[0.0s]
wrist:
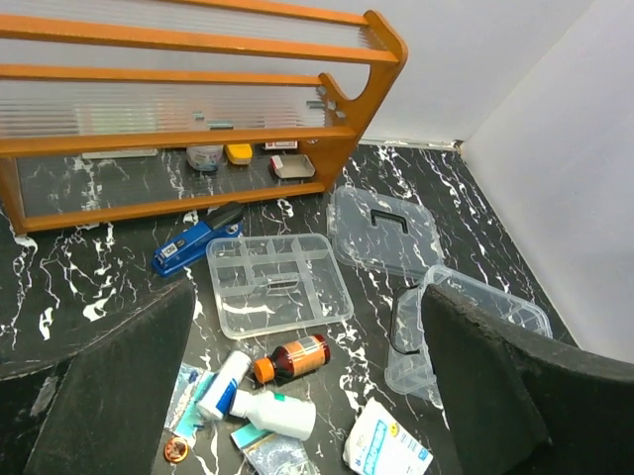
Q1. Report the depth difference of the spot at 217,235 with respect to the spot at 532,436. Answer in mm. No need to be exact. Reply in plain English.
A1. 515 mm, approximately.

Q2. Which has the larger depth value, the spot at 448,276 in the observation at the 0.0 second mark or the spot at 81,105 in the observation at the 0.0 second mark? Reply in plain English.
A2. The spot at 448,276 in the observation at the 0.0 second mark is the farther one.

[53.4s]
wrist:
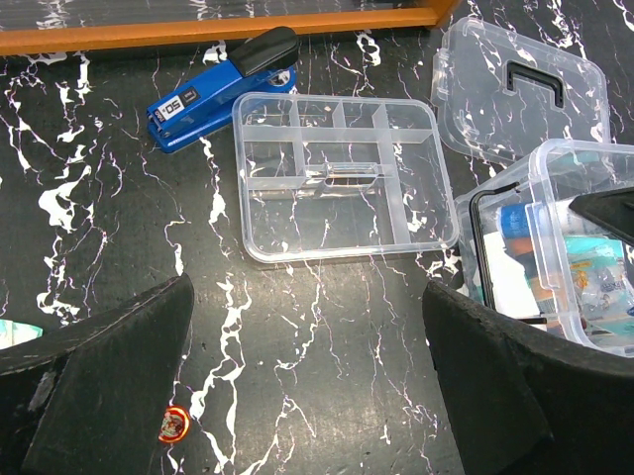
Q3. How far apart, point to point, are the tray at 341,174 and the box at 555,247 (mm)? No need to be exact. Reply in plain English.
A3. Straight line: 178 mm.

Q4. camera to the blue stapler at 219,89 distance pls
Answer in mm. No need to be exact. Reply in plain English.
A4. It's about 320 mm away.

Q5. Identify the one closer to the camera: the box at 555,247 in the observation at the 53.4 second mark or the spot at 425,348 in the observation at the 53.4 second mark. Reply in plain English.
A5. Pretty sure it's the box at 555,247 in the observation at the 53.4 second mark.

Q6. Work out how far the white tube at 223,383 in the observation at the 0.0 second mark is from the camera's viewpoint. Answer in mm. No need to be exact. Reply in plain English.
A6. The depth is 464 mm.

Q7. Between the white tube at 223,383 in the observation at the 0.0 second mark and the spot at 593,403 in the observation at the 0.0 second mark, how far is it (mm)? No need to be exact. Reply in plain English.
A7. Roughly 456 mm.

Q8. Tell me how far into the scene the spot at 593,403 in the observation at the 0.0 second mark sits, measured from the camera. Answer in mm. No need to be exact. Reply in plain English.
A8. The camera is 58 mm from the spot at 593,403 in the observation at the 0.0 second mark.

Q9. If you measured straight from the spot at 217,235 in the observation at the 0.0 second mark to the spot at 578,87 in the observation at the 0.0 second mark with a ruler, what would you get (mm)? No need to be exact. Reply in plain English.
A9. I'd say 791 mm.

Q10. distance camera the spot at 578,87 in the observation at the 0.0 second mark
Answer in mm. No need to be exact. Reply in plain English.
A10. It's roughly 798 mm from the lens.

